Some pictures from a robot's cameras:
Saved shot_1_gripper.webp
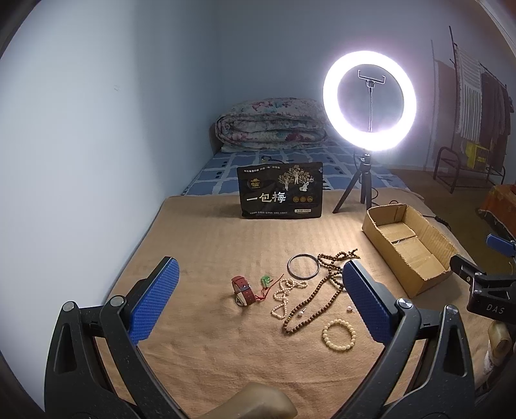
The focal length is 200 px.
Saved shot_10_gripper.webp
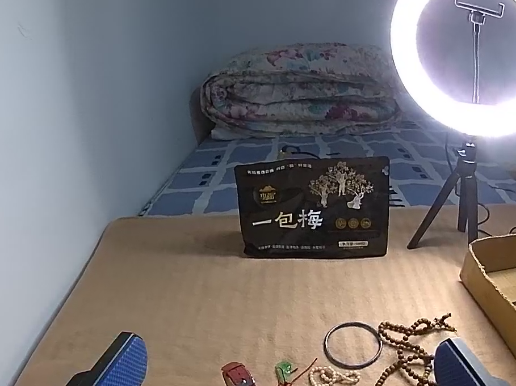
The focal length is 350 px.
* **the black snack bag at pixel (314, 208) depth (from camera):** 55 cm.
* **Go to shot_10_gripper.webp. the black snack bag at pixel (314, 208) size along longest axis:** 23 cm.
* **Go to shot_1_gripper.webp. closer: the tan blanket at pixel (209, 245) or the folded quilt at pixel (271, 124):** The tan blanket.
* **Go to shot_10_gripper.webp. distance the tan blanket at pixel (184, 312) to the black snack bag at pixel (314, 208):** 25 cm.
